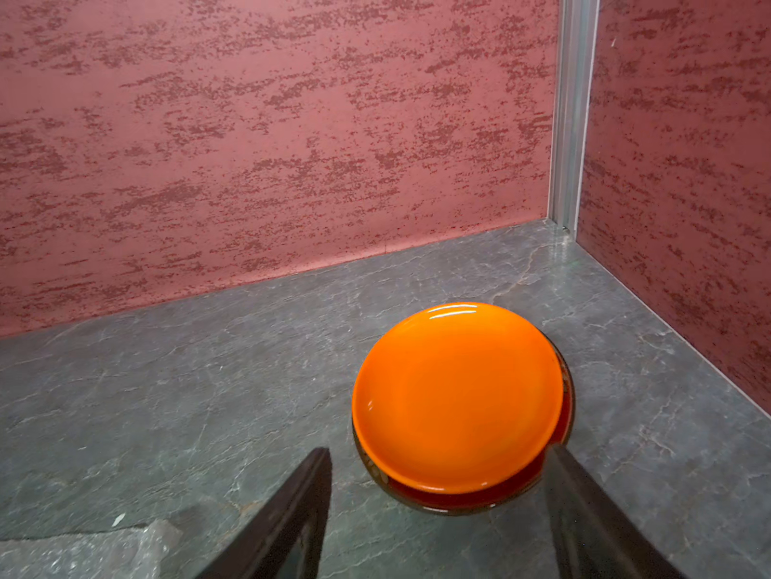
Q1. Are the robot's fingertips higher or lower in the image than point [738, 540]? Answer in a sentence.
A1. In the image, the robot's fingertips appear higher than point [738, 540].

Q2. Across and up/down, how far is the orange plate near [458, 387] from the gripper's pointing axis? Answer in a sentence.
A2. Move 19 millimetres right and 93 millimetres down.

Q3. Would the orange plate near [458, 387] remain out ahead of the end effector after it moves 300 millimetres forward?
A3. no

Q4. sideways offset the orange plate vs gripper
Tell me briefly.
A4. Just about 19 millimetres right.

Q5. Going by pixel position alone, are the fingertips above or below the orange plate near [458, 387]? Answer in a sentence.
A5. In the image, the fingertips are below the orange plate near [458, 387].

